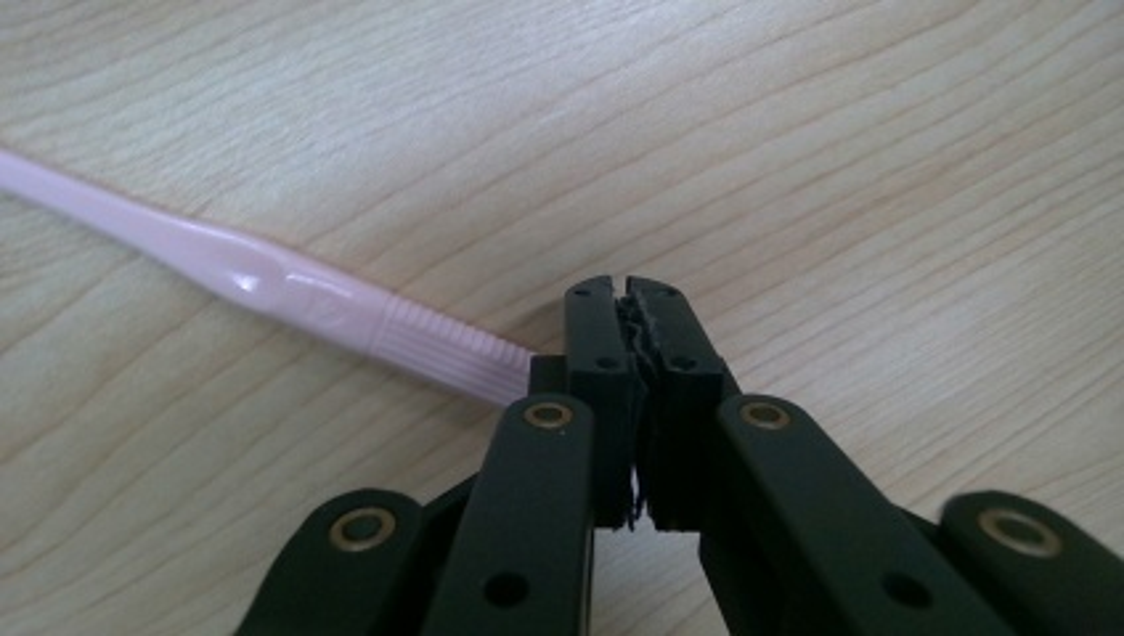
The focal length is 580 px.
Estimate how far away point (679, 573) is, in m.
0.128
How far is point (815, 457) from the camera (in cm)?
6.5
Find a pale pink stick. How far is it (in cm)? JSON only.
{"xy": [255, 271], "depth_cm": 10.1}
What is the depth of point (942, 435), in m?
0.136
